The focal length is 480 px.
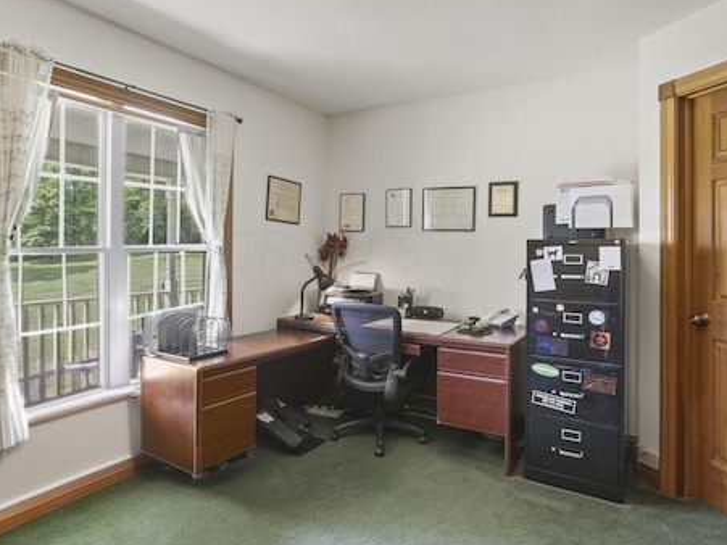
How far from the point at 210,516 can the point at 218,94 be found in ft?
8.29

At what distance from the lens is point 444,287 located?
3.82 m

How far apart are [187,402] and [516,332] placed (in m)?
2.04

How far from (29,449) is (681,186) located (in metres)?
3.48

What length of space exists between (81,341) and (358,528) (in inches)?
69.3

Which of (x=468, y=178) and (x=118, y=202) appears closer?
(x=118, y=202)

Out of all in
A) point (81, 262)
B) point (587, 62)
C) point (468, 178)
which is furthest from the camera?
point (468, 178)

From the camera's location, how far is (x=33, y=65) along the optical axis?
2.03 m

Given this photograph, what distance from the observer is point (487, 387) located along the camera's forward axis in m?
2.91

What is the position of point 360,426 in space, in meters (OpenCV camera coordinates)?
(-0.04, 1.05, 3.34)

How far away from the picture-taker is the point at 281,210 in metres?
3.73

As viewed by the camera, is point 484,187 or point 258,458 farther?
point 484,187

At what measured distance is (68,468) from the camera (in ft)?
7.67

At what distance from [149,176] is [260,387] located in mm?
1650

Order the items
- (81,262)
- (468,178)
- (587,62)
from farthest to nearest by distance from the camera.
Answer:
(468,178)
(587,62)
(81,262)

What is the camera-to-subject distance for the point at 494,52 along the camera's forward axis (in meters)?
2.94

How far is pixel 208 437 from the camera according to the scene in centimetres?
248

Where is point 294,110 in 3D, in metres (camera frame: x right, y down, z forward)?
(-0.58, -1.34, 3.86)

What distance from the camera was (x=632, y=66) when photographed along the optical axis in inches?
123

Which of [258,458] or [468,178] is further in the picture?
[468,178]

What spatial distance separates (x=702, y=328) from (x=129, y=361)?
3099 millimetres

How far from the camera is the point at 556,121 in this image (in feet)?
11.2

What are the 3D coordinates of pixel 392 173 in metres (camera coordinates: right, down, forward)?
(0.23, -0.83, 4.01)
